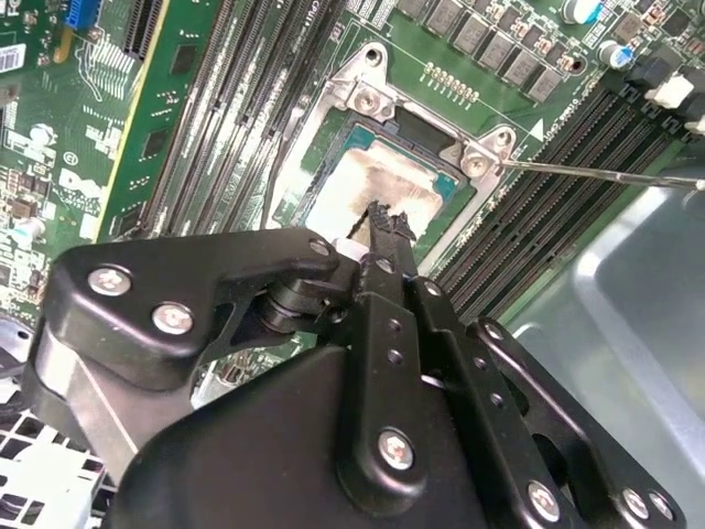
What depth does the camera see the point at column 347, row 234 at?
6.9 inches
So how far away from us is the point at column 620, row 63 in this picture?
5.4 inches
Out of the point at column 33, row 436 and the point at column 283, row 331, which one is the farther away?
The point at column 33, row 436
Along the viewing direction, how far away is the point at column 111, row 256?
2.9 inches
